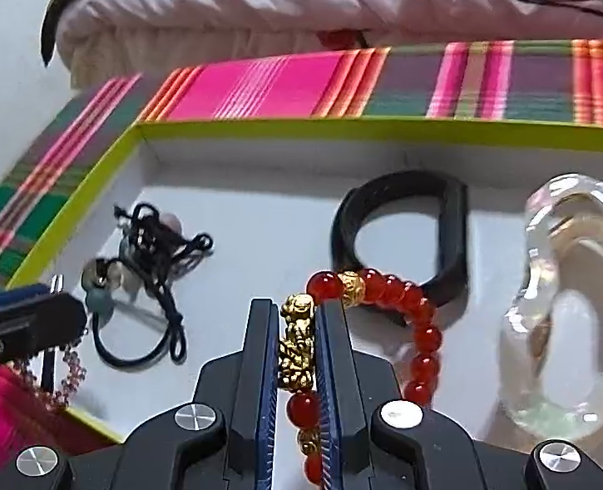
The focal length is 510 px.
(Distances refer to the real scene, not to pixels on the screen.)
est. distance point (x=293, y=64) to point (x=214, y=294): 177 mm
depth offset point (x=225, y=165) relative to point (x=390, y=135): 57 mm
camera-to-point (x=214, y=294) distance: 220 mm
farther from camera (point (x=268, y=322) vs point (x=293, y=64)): point (x=293, y=64)
